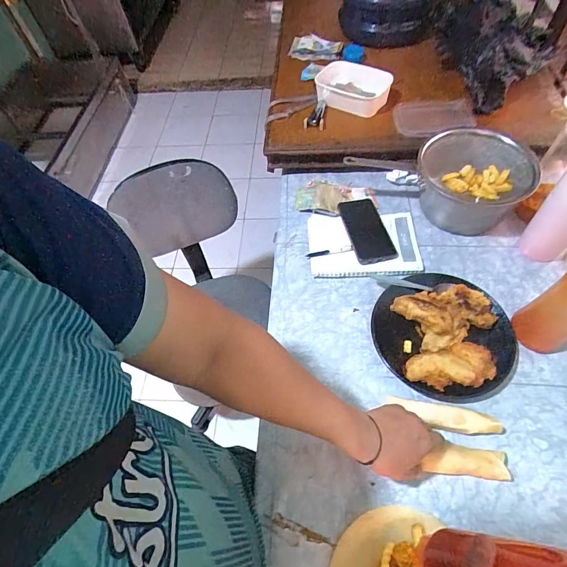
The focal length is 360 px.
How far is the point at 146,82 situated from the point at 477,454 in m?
2.57

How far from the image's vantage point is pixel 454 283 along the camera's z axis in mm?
620

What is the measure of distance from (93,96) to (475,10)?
2265 millimetres

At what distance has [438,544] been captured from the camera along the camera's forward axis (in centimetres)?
36.7

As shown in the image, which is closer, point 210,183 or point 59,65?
point 210,183

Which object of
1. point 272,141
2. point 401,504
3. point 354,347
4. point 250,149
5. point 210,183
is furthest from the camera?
point 250,149

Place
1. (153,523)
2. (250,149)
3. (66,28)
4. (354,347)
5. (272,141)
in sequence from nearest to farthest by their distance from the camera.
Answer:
(153,523)
(354,347)
(272,141)
(250,149)
(66,28)

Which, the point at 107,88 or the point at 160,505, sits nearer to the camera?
the point at 160,505

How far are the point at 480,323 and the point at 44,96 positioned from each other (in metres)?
2.81

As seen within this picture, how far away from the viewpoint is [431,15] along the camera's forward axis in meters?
0.92

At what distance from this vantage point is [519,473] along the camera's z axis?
1.631 feet

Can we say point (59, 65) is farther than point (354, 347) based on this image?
Yes

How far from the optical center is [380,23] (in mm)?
896

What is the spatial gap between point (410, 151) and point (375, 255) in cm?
23.8

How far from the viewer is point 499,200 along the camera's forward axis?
2.206 feet

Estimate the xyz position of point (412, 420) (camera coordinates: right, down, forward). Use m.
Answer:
(0.167, 0.177, 0.465)

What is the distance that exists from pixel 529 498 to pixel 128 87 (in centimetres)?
276.2

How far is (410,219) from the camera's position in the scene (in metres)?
0.73

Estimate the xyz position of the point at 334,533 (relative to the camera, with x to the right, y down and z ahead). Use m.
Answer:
(0.067, 0.329, 0.473)

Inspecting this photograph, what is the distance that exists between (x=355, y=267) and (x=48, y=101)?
100.78 inches

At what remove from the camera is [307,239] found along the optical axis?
738mm

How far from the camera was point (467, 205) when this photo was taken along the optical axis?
2.301 feet

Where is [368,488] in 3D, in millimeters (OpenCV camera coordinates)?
(119, 286, 500)
